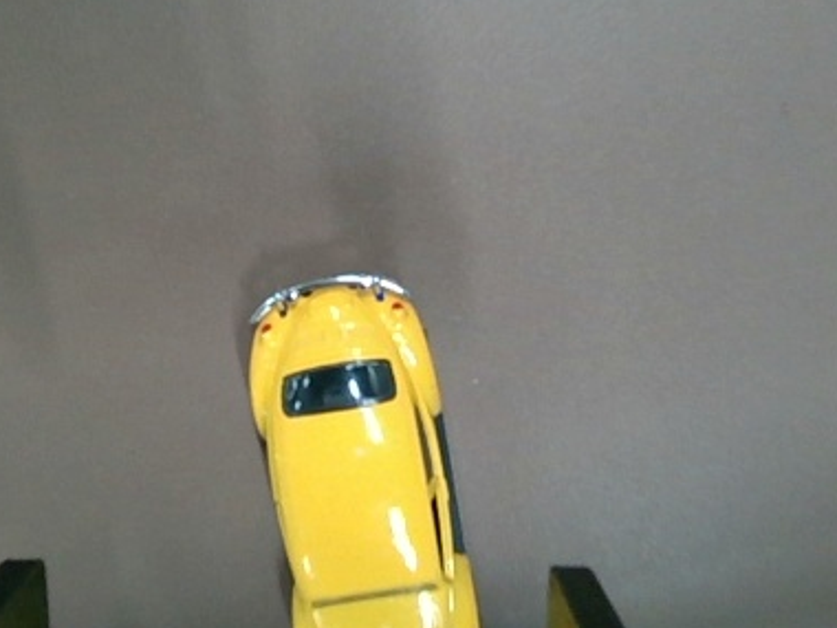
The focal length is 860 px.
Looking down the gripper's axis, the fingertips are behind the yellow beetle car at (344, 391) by 1.5 in.
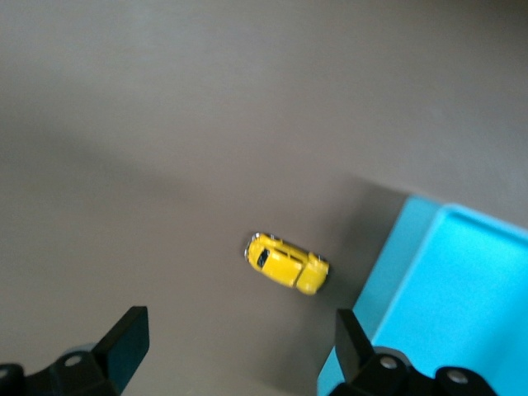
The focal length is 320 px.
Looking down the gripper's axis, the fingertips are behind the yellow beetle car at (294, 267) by 8.9 in.
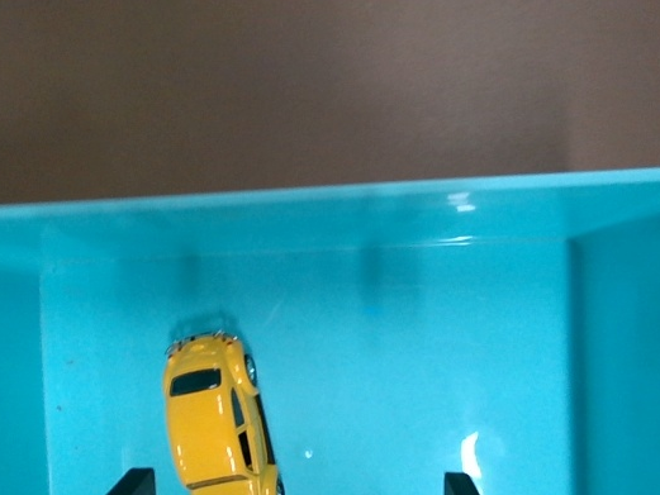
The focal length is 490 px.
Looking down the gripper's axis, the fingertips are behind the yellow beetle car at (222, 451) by 2.5 in.
